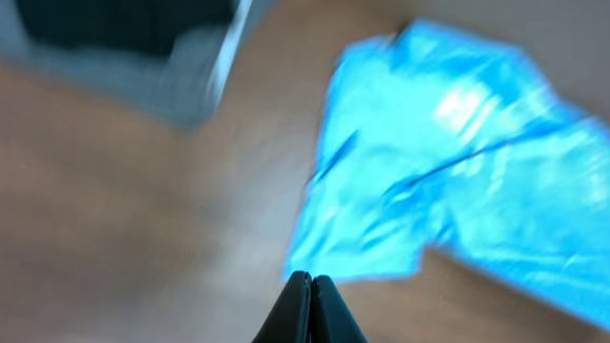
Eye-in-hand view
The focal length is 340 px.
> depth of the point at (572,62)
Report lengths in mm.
463 millimeters.
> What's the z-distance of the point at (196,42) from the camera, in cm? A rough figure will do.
39 centimeters.
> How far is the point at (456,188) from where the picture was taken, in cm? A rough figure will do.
52 centimeters.
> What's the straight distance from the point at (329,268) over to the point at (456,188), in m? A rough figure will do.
0.23 meters.
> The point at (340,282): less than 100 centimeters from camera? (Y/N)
Y.
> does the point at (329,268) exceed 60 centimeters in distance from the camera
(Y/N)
N.
